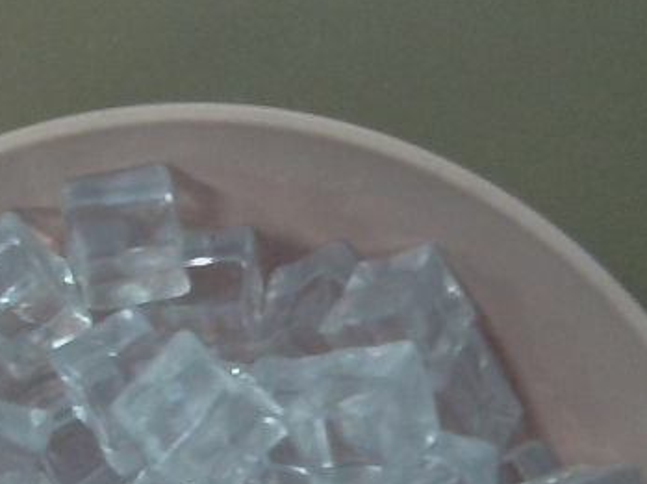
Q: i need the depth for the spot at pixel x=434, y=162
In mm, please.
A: 156 millimeters
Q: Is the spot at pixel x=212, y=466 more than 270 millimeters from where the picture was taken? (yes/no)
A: No
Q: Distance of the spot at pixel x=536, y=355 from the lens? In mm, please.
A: 181 millimeters
